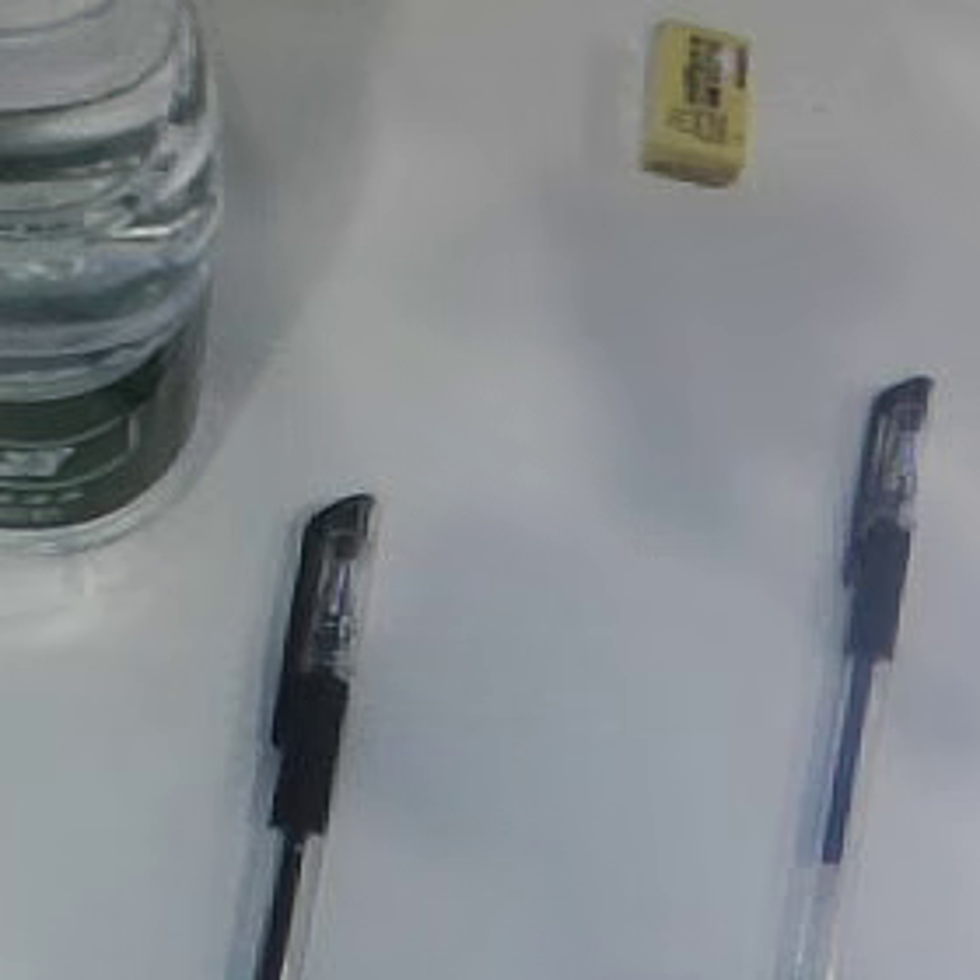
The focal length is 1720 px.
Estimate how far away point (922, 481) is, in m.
0.385
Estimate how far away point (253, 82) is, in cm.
36.7
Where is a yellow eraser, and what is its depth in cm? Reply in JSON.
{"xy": [698, 64], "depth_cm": 38.6}
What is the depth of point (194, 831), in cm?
31.8
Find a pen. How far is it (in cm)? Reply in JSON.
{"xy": [876, 554], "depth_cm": 37.0}
